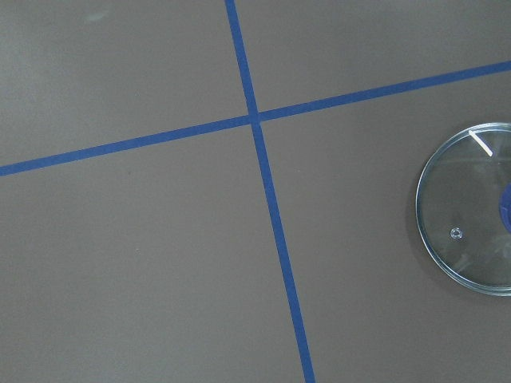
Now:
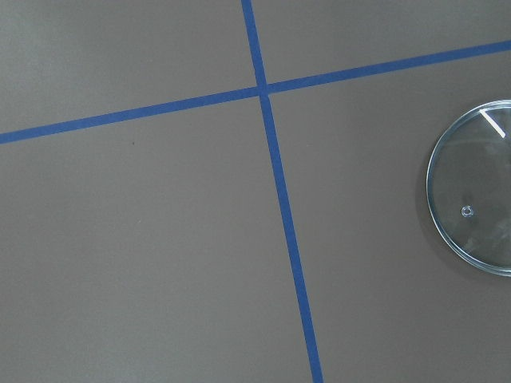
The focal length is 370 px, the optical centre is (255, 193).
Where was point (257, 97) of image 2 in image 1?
[249, 125]
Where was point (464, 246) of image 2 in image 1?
[453, 265]
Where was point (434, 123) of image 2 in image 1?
[422, 146]
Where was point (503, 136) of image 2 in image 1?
[491, 156]
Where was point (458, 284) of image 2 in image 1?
[450, 303]
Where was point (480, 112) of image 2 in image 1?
[469, 133]
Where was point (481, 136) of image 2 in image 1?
[467, 157]
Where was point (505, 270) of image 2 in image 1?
[495, 289]
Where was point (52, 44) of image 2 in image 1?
[49, 78]
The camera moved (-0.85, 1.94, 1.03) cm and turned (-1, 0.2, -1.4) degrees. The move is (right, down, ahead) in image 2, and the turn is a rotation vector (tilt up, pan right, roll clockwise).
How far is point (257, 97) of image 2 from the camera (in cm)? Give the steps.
Same point in image 1: (249, 125)
Lens distortion: small
With the camera's turn undone = (249, 125) rotated by (1, -0.2, 1.4) degrees = (249, 118)
Shift in y = 118 - 97 = 21 px
Pixels from centre = 118 - 193 = -75 px
Depth = (focal length × move down - pixels from centre × move ahead) / shift = (370 × 1.94 - (-75) × 1.03) / 21 = (717.8 - (-77.25)) / 21 = 795.05 / 21 = 37.9 cm
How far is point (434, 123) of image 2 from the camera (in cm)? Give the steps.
Same point in image 1: (422, 146)
Lens distortion: small
With the camera's turn undone = (422, 146) rotated by (1, -0.2, 1.4) degrees = (422, 144)
Shift in y = 144 - 123 = 21 px
Pixels from centre = 144 - 193 = -49 px
Depth = (focal length × move down - pixels from centre × move ahead) / shift = (370 × 1.94 - (-49) × 1.03) / 21 = (717.8 - (-50.47)) / 21 = 768.27 / 21 = 36.6 cm
